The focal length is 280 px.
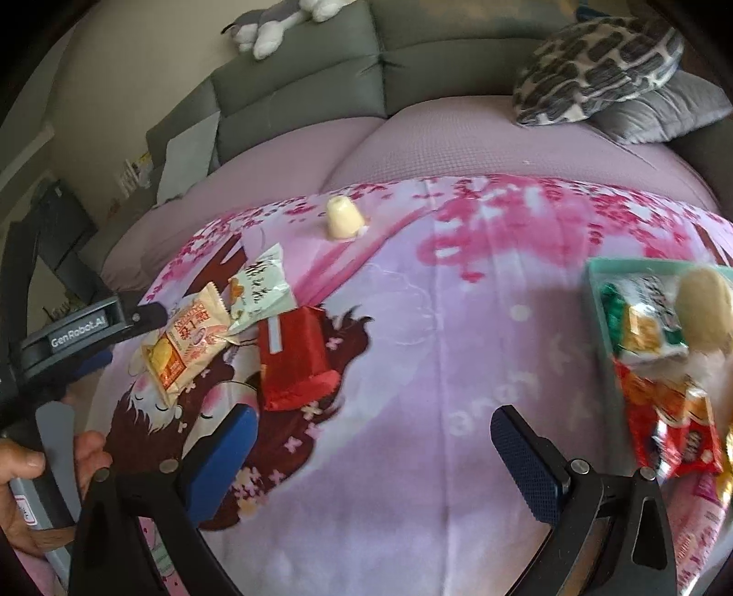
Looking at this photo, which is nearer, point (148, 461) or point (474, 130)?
point (148, 461)

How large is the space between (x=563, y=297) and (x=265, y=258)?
25.9 centimetres

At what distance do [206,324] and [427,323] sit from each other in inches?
7.07

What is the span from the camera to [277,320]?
0.620ft

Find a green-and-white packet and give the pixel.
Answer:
(642, 321)

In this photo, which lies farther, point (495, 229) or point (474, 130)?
point (474, 130)

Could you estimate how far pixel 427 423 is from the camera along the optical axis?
5.71 inches

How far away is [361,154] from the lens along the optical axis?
42.8 centimetres

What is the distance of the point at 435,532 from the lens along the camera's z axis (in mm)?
109

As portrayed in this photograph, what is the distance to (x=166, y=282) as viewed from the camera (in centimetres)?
33.8

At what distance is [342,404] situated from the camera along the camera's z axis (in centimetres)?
16.8

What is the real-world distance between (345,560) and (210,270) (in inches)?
12.96

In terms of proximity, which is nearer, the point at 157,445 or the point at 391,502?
the point at 391,502

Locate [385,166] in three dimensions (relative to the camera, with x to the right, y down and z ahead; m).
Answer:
(0.021, -0.229, 0.366)

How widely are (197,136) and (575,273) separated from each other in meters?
1.411

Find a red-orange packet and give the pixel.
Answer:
[674,426]

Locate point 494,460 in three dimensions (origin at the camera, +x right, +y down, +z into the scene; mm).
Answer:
(63, 70, 122)

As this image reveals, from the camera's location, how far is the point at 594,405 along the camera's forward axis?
0.116 meters

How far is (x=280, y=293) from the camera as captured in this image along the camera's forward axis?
232 mm

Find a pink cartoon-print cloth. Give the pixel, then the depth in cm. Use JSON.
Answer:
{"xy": [412, 321], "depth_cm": 18.8}
